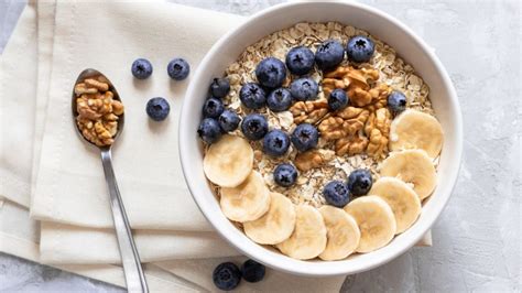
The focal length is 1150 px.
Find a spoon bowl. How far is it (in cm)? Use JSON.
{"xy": [115, 97], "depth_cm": 65.5}
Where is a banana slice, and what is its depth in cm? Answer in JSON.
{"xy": [372, 221], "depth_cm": 59.7}
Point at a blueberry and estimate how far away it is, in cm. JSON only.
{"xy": [271, 73], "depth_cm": 59.4}
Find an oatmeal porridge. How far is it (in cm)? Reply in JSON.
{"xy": [322, 141], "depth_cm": 59.9}
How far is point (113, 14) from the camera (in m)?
0.660
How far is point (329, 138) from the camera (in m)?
0.596
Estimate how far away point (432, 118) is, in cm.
60.3
